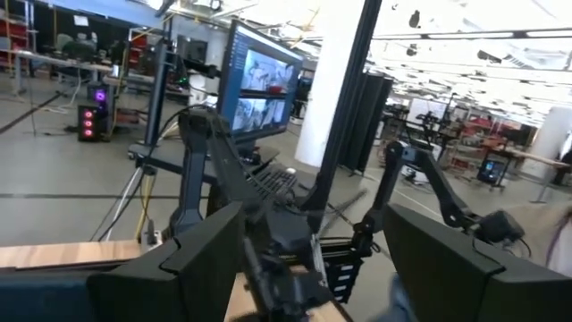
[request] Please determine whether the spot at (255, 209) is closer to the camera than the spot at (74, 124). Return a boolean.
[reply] true
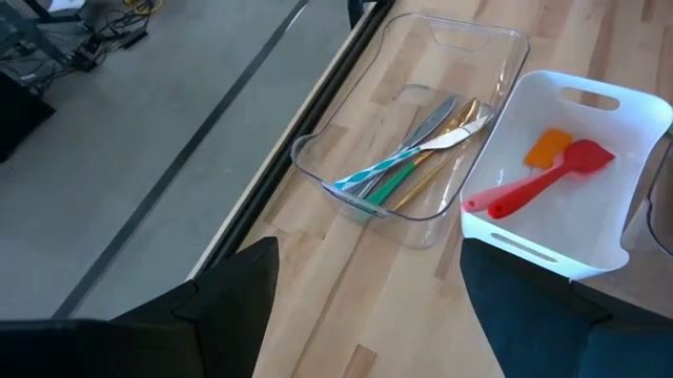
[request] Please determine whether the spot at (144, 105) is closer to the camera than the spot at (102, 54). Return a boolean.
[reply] true
